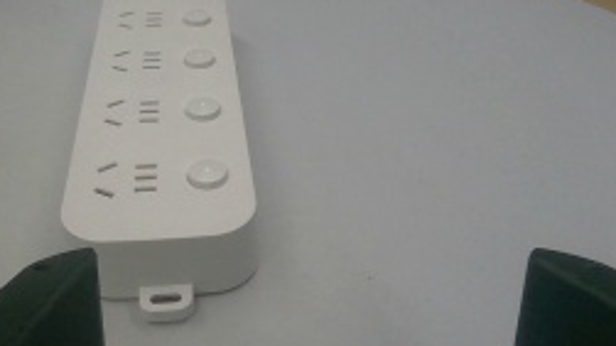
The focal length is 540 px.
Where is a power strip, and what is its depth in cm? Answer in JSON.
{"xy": [160, 199], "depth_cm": 18.5}
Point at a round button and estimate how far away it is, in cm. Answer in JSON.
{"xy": [209, 173], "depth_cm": 19.3}
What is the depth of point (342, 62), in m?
0.319
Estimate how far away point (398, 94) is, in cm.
29.8
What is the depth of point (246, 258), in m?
0.191
